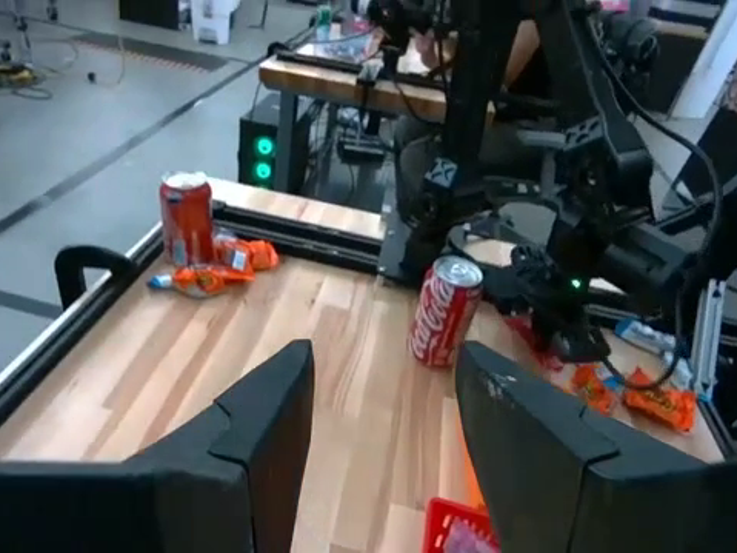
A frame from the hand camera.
Centering the tool tip on the red can seen at x=453, y=282 calls for a sideways translation of 104mm right.
In the plane at right angles to the fingers, the tool must move to align with the orange basket seen at x=445, y=512 by 70mm right and 255mm down.
To be level with the orange basket seen at x=445, y=512, the gripper must still advance 215mm.
The z-distance from the camera to the red can seen at x=453, y=282 is 532mm.
